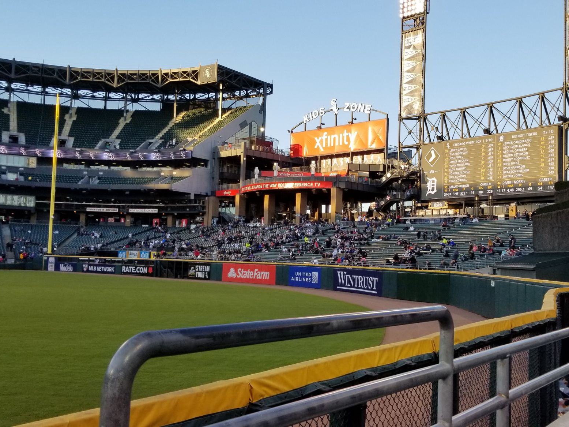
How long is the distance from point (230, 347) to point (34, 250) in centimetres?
6385

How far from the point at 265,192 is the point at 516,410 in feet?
190

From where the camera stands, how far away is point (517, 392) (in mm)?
3169

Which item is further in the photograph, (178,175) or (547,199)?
(178,175)

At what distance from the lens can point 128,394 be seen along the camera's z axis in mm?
1494

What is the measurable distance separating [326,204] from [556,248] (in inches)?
1520

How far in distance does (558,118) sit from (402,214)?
692 inches

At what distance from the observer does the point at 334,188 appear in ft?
187

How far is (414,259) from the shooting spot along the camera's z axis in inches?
1234

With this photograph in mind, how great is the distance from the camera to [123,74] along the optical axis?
72540 millimetres

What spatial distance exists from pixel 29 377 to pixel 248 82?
6656cm

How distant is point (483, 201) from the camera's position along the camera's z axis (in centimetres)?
4106

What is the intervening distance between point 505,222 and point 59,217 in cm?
5611

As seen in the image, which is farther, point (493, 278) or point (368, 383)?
point (493, 278)

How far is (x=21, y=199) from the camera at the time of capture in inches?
2749

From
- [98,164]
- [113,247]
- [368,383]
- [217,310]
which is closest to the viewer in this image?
[368,383]

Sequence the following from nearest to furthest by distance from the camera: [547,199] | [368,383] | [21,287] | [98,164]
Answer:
1. [368,383]
2. [21,287]
3. [547,199]
4. [98,164]

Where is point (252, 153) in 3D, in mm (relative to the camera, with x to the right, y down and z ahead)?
(-3558, -6871, 66416)

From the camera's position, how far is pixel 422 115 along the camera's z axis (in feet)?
142

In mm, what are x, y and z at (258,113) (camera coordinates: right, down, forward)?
(-3202, -12538, 72472)

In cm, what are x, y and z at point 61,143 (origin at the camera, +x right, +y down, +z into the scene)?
(-2702, -858, 7296)

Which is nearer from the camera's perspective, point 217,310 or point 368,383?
point 368,383

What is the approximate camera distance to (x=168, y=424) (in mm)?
2936
